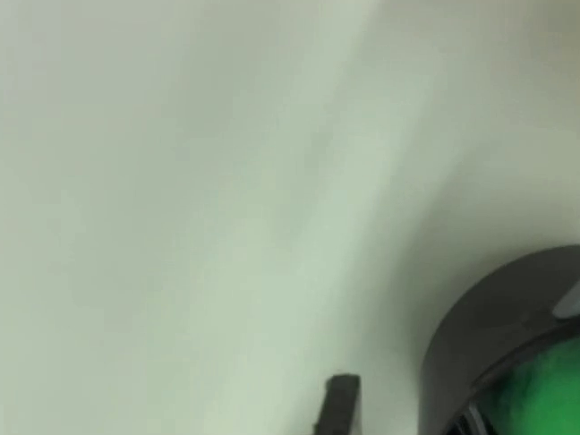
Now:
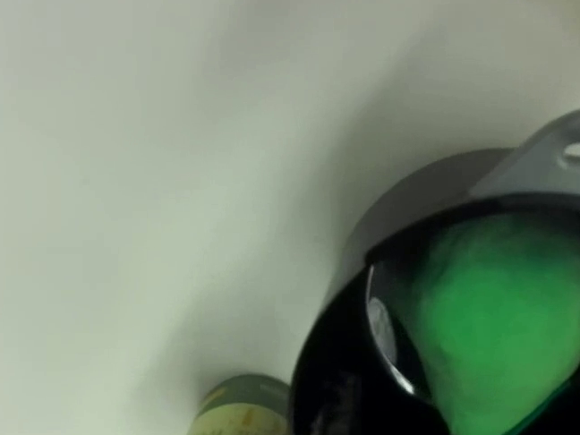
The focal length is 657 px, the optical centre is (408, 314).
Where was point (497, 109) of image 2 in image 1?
[547, 209]
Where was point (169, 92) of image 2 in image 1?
[254, 242]
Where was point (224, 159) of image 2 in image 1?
[307, 293]
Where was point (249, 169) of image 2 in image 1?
[331, 298]
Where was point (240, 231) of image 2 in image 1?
[328, 354]
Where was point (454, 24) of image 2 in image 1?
[499, 144]
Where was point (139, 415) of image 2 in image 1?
out of view
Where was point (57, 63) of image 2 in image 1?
[153, 233]
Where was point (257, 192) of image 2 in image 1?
[340, 317]
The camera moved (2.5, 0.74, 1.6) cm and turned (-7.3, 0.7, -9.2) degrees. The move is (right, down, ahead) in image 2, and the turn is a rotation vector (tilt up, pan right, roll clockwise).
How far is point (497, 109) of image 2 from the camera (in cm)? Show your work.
In image 1: (547, 209)
Lens distortion: small
Corrected for the turn = (547, 209) rotated by (7.3, -0.7, 9.2) degrees = (564, 146)
Parallax in x = 564 - 497 = 67 px
Pixels from centre = 564 - 408 = 156 px
Depth = (focal length * move right - pixels from centre * move ahead) / parallax = (657 * 2.5 - 156 * 1.6) / 67 = (1642.5 - 249.6) / 67 = 1392.9 / 67 = 20.8 cm
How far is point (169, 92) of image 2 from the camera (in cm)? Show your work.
In image 1: (254, 242)
Lens distortion: small
Corrected for the turn = (254, 242) rotated by (7.3, -0.7, 9.2) degrees = (262, 130)
Parallax in x = 262 - 169 = 93 px
Pixels from centre = 262 - 408 = -146 px
Depth = (focal length * move right - pixels from centre * move ahead) / parallax = (657 * 2.5 - (-146) * 1.6) / 93 = (1642.5 - (-233.6)) / 93 = 1876.1 / 93 = 20.2 cm
